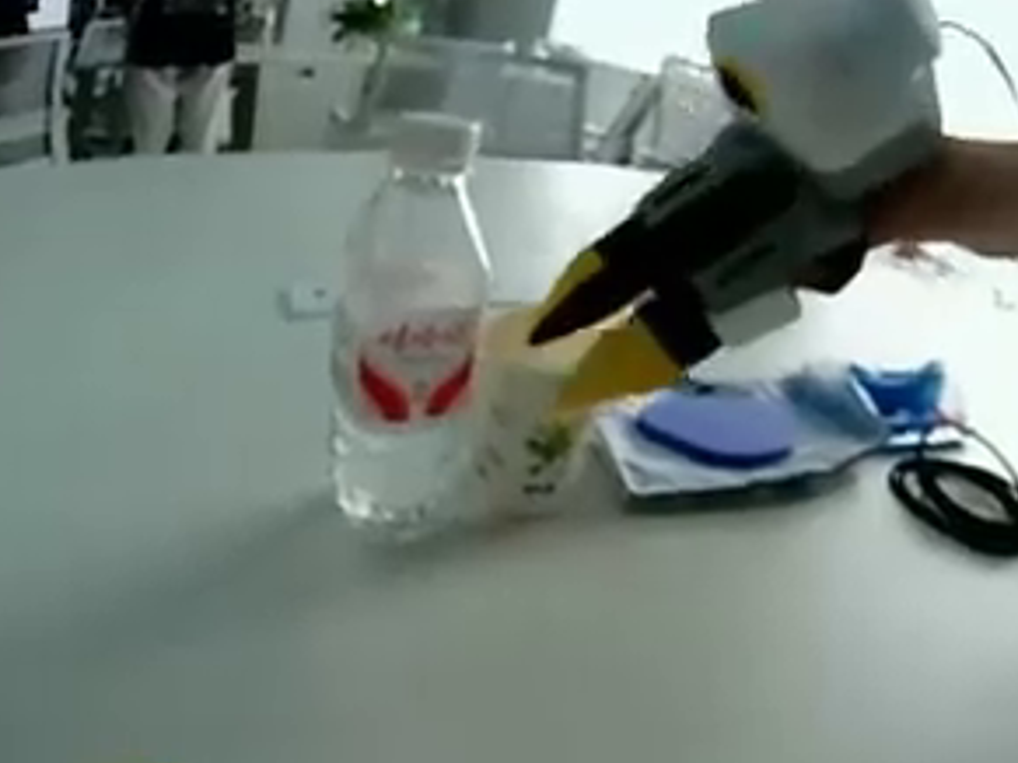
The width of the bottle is 54 mm.
